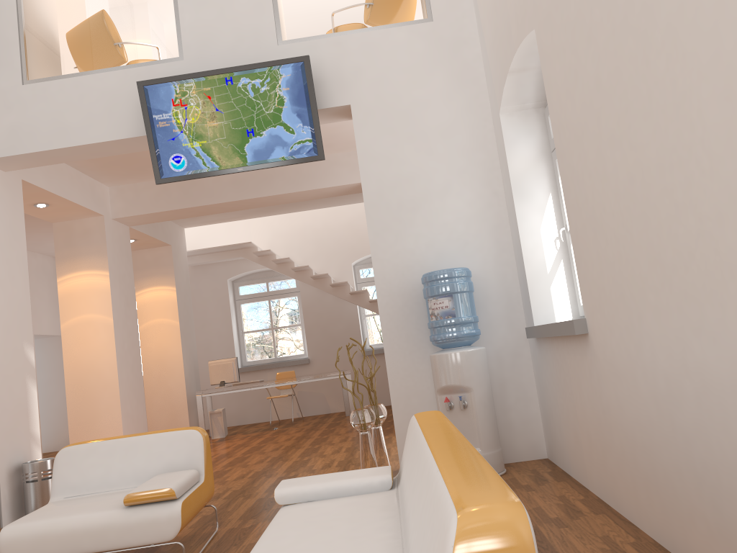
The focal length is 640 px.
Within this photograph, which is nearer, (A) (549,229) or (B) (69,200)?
(A) (549,229)

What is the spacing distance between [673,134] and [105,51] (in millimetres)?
4865

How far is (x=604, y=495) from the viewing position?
345 cm

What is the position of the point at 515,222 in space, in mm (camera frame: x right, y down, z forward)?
(1107, -409, 4802)

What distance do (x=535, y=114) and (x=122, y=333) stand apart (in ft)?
17.8

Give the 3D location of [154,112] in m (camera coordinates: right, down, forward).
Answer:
(-1.71, -1.31, 5.10)

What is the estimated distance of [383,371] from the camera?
11318mm

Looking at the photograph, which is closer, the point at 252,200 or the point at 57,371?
the point at 252,200

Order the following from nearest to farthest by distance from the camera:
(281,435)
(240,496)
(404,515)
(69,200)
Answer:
(404,515), (240,496), (69,200), (281,435)

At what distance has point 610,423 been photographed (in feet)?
10.4

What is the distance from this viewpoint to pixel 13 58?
5.44 metres

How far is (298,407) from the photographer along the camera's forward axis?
11.3 metres

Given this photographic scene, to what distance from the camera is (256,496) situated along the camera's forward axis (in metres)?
4.89

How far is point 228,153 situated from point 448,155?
69.8 inches

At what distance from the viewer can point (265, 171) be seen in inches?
305

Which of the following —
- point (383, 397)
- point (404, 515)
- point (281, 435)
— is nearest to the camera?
point (404, 515)

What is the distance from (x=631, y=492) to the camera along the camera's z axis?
9.86 feet

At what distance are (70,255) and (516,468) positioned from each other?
5687mm

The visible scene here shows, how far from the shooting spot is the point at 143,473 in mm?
3821

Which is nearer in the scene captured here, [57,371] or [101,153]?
[101,153]

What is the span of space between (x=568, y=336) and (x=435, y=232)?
163cm

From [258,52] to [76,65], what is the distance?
1570 millimetres

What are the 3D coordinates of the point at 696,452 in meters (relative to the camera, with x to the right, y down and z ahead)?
(1.15, 0.62, 2.24)
